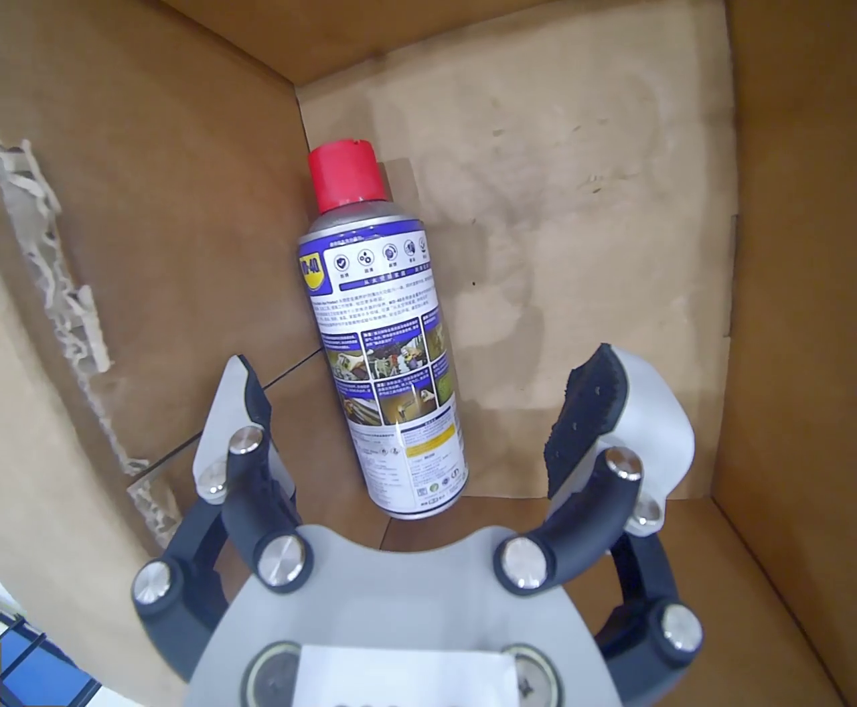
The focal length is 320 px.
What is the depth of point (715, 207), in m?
0.148
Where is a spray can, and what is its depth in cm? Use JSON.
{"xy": [381, 335], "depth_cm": 14.4}
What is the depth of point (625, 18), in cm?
13.2
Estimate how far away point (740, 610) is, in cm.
13.4
